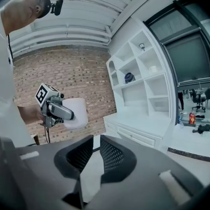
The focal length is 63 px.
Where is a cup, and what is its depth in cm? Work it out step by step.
Location: (76, 113)
Endpoints: (74, 97), (76, 128)
Size in pixels = sqrt((76 - 74)**2 + (128 - 97)**2) = 31 px
Physical size ~ 8.5 cm
Distance = focal length * physical size / size in pixels = 63 * 8.5 / 31 = 17.3 cm
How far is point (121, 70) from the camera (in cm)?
107.4
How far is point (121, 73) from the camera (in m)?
1.08
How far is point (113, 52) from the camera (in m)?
1.41
